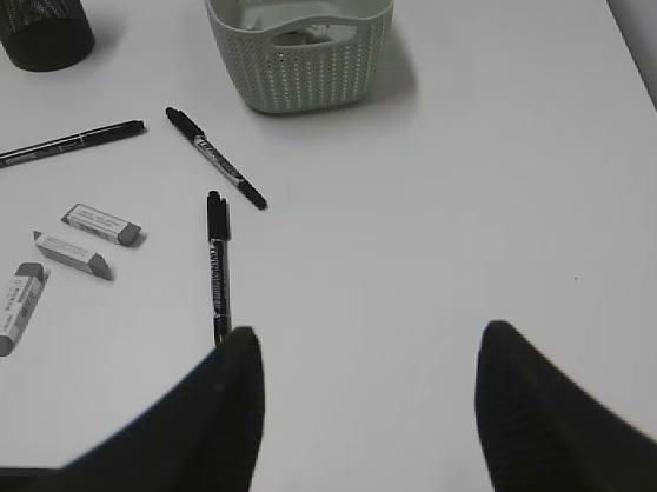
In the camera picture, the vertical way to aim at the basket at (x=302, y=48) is up.
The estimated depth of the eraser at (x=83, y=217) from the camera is 0.425 meters.
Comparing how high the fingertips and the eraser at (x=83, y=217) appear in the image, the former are lower.
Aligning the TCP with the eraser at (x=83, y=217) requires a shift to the left.
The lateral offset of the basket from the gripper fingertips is 0.048 meters to the left.
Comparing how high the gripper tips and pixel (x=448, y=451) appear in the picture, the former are higher.
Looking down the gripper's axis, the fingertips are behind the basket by 0.377 meters.
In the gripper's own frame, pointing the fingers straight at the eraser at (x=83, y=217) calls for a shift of 0.206 meters to the left and 0.083 meters down.
